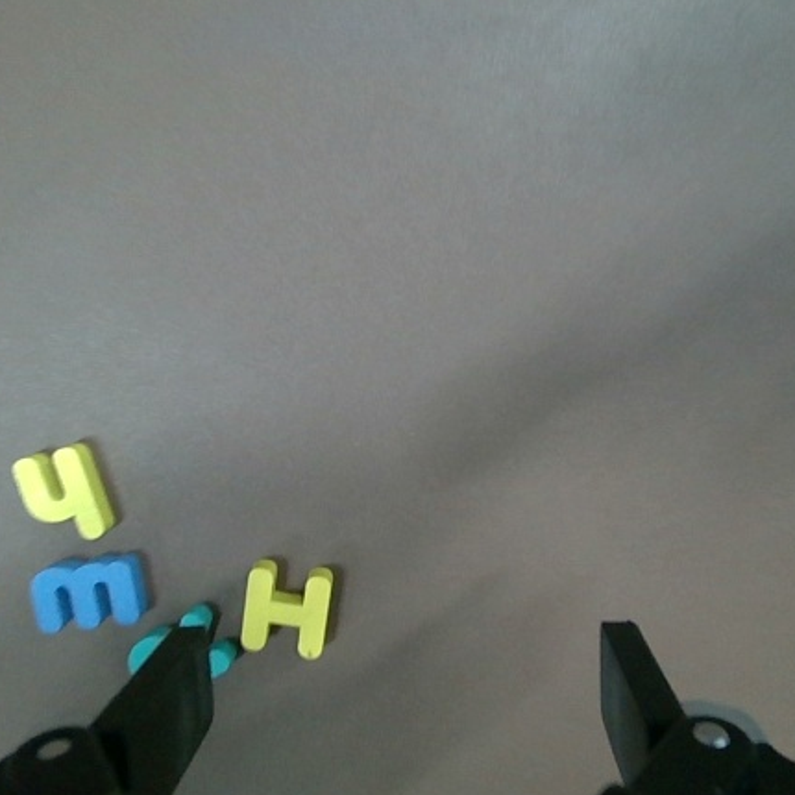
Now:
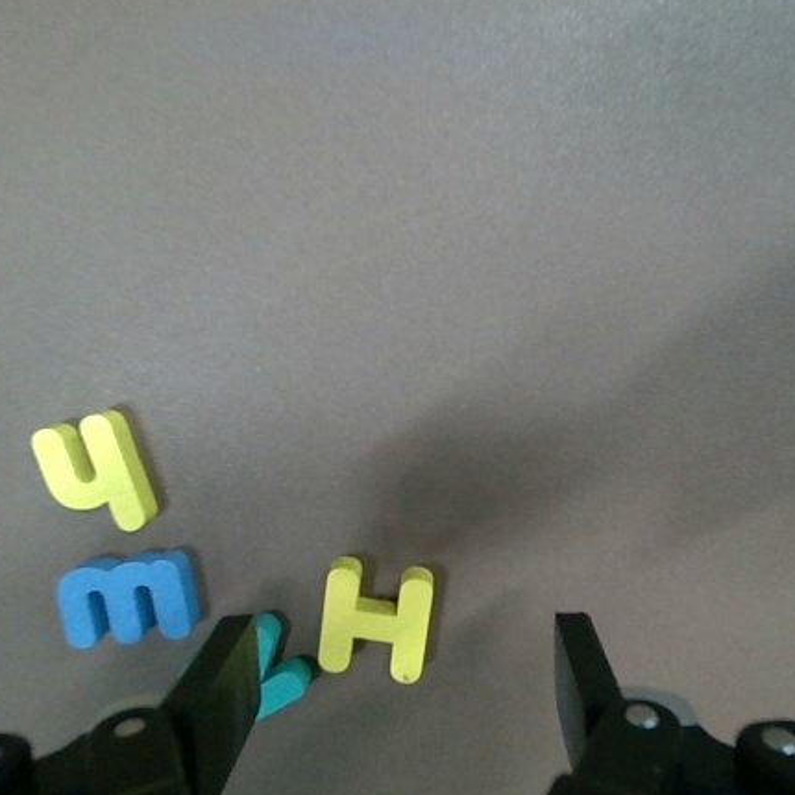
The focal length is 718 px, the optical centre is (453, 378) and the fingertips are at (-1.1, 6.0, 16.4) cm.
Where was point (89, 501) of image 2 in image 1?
[59, 516]
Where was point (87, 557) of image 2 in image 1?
[56, 559]
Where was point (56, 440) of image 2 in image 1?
[33, 467]
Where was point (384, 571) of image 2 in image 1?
[295, 570]
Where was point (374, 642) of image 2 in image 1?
[285, 626]
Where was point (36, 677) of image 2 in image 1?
[10, 658]
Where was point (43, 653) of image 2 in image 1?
[17, 637]
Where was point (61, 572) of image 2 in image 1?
[34, 571]
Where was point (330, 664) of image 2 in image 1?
[250, 644]
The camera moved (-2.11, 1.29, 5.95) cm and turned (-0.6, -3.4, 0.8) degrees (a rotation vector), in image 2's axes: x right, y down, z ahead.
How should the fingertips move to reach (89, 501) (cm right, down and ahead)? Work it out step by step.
In image 1: (59, 516)
Lens distortion: small
Without the rotation = (59, 516) rotated by (0.6, 3.4, -0.8) degrees = (115, 509)
Parallax in x = 115 - 89 = 26 px
Pixels from centre = 115 - 453 = -338 px
Depth = (focal length * move right - pixels from centre * move ahead) / parallax = (718 * (-2.11) - (-338) * 5.95) / 26 = (-1514.98 - (-2011.1)) / 26 = 496.12 / 26 = 19.1 cm
Right of the camera = (x - centre x) * depth / focal length = (89 - 453) * 19.1 / 718 = -9.7 cm
Down from the camera = (y - centre y) * depth / focal length = (501 - 378) * 19.1 / 718 = 3.3 cm
Offset = (right, down, depth) - fingertips = (-9.7, 3.3, 19.1) - (-1.1, 6.0, 16.4) = (-8.6, -2.7, 2.7) cm
Between the fingers? no
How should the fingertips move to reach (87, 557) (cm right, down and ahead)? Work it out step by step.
In image 1: (56, 559)
Lens distortion: small
Without the rotation = (56, 559) rotated by (0.6, 3.4, -0.8) degrees = (113, 551)
Parallax in x = 113 - 87 = 26 px
Pixels from centre = 113 - 453 = -340 px
Depth = (focal length * move right - pixels from centre * move ahead) / parallax = (718 * (-2.11) - (-340) * 5.95) / 26 = (-1514.98 - (-2023)) / 26 = 508.02 / 26 = 19.5 cm
Right of the camera = (x - centre x) * depth / focal length = (87 - 453) * 19.5 / 718 = -9.9 cm
Down from the camera = (y - centre y) * depth / focal length = (557 - 378) * 19.5 / 718 = 4.9 cm
Offset = (right, down, depth) - fingertips = (-9.9, 4.9, 19.5) - (-1.1, 6.0, 16.4) = (-8.8, -1.1, 3.1) cm
Between the fingers? no
